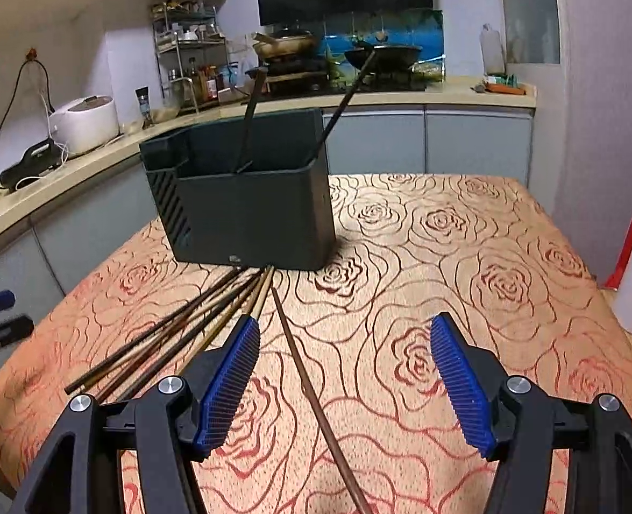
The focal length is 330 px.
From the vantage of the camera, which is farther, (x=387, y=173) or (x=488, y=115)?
(x=387, y=173)

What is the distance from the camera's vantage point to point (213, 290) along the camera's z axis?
350mm

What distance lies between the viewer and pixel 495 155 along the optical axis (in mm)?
994

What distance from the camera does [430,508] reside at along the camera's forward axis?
0.14 metres

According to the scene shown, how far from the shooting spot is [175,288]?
0.37 m

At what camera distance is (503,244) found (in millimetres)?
350

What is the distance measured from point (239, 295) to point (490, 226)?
32.0cm

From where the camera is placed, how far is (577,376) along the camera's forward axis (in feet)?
0.60

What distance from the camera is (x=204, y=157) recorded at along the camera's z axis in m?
0.37

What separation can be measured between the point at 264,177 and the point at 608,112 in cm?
90.8

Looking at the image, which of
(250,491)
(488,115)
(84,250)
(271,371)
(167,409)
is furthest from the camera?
(488,115)

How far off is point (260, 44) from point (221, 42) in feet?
1.51

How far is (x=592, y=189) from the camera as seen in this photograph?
2.246ft

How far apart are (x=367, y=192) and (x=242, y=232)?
254 millimetres

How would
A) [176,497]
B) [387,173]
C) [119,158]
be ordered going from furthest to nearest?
[387,173] → [119,158] → [176,497]

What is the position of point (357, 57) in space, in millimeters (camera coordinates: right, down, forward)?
(151, -777, 1119)

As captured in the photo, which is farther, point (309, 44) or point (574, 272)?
point (309, 44)

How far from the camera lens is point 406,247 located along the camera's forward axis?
1.234ft

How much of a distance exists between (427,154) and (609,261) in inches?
29.66

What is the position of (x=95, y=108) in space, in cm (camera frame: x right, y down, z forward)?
(-83.3, -52.4, 93.5)

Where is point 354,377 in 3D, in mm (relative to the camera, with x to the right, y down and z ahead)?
(28, 90, 236)

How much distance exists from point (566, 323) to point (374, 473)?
21.0cm

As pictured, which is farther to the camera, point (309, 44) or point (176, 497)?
point (309, 44)
